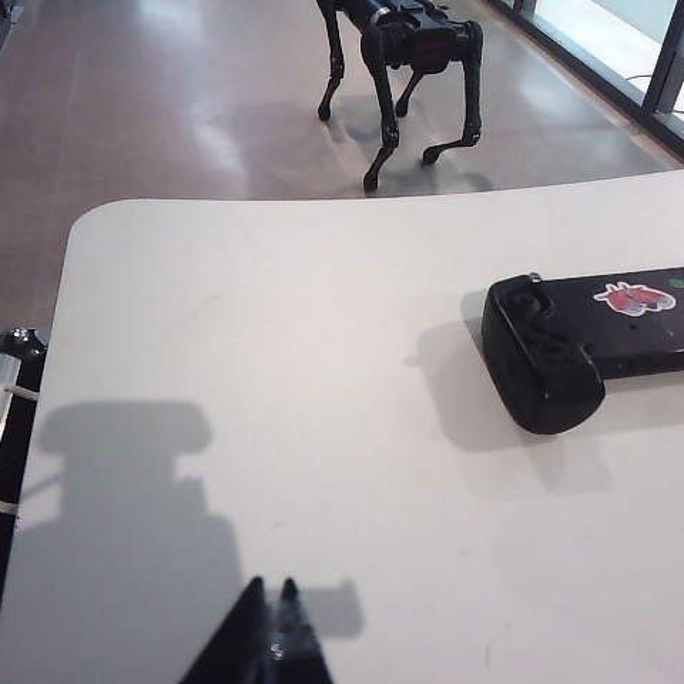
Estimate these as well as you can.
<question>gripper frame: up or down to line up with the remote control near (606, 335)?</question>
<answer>down</answer>
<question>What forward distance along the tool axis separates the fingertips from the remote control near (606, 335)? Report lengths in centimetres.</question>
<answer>28.5</answer>
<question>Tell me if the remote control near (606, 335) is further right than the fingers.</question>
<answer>yes</answer>
